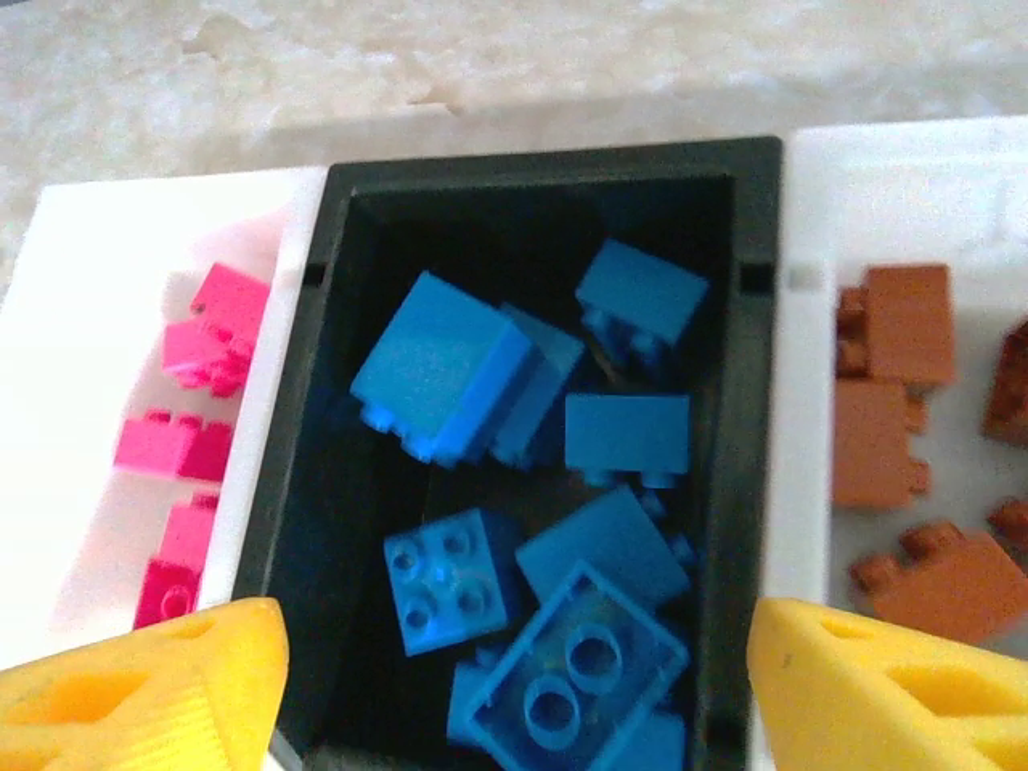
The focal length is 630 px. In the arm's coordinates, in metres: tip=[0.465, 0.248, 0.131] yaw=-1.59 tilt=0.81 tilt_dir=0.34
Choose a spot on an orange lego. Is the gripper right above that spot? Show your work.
Orange lego: pixel (961, 590)
Spot straight below the gripper: (606, 612)
Offset right in the picture ≈ 0.079 m
Offset up in the picture ≈ 0.005 m
Picture right, in the arm's axes = (cos(yaw), sin(yaw)) = (cos(-1.59), sin(-1.59)) = (-0.019, -1.000)
Picture up, in the arm's axes = (-sin(yaw), cos(yaw)) = (1.000, -0.019)
Move = offset right × picture right + offset up × picture up = 0.079 × (-0.019, -1.000) + 0.005 × (1.000, -0.019) = (0.003, -0.079) m
Target = tip + move = (0.465, 0.248) + (0.003, -0.079) = (0.468, 0.169) m
Distance to move = √(0.003² + (-0.079)²) = 0.079 m
Lined up (within 0.02 m)? 0.079 ≥ 0.02, so no
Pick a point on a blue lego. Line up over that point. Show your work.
Blue lego: pixel (615, 434)
Spot straight below the gripper: (606, 612)
Offset right in the picture ≈ 0.001 m
Offset up in the picture ≈ 0.046 m
Picture right, in the arm's axes = (cos(yaw), sin(yaw)) = (cos(-1.59), sin(-1.59)) = (-0.019, -1.000)
Picture up, in the arm's axes = (-sin(yaw), cos(yaw)) = (1.000, -0.019)
Move = offset right × picture right + offset up × picture up = 0.001 × (-0.019, -1.000) + 0.046 × (1.000, -0.019) = (0.046, -0.002) m
Target = tip + move = (0.465, 0.248) + (0.046, -0.002) = (0.511, 0.246) m
Distance to move = √(0.046² + (-0.002)²) = 0.046 m
Lined up before the move (within 0.02 m)? 0.046 ≥ 0.02, so no
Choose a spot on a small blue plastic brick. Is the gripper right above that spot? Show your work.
Small blue plastic brick: pixel (452, 566)
Spot straight below the gripper: (606, 612)
Offset right in the picture ≈ -0.045 m
Offset up in the picture ≈ 0.012 m
Picture right, in the arm's axes = (cos(yaw), sin(yaw)) = (cos(-1.59), sin(-1.59)) = (-0.019, -1.000)
Picture up, in the arm's axes = (-sin(yaw), cos(yaw)) = (1.000, -0.019)
Move = offset right × picture right + offset up × picture up = -0.045 × (-0.019, -1.000) + 0.012 × (1.000, -0.019) = (0.013, 0.045) m
Target = tip + move = (0.465, 0.248) + (0.013, 0.045) = (0.478, 0.293) m
Distance to move = √(0.013² + 0.045²) = 0.047 m
Lined up (within 0.02 m)? 0.047 ≥ 0.02, so no
